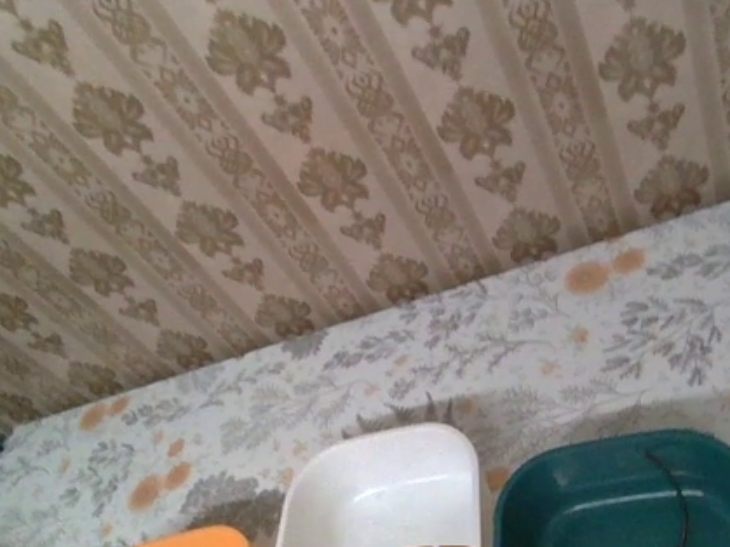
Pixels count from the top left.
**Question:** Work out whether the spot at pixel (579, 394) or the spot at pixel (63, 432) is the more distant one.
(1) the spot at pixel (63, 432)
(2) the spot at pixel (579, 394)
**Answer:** 1

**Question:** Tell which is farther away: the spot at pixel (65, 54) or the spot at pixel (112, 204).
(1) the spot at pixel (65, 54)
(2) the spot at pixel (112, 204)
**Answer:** 2

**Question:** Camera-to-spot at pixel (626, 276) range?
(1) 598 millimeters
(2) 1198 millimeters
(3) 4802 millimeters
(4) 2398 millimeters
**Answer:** 1

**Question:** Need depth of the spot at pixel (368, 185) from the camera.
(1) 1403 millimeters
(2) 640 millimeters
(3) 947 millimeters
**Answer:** 2

